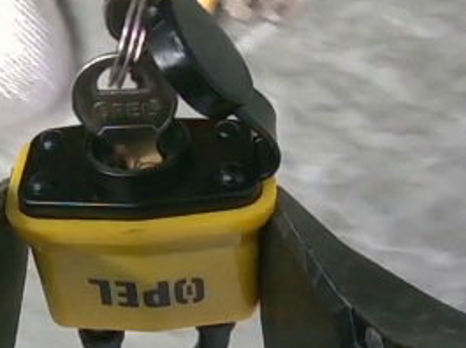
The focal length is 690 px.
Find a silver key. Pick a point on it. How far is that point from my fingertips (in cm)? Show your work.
Where the fingertips would meet: pixel (141, 196), depth ≈ 14.9 cm
Silver key: pixel (143, 106), depth ≈ 12.8 cm
Forward = object depth − fingertip depth = 12.8 − 14.9 = -2.1 cm
Right of the fingertips ≈ 0.1 cm
Down from the fingertips ≈ -1.9 cm
Distance = √(forward² + right² + down²) = √((-2.1)² + 0.1² + (-1.9)²) = 2.8 cm
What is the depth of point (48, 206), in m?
0.13
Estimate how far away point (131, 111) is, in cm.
12.8
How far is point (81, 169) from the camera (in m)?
0.13
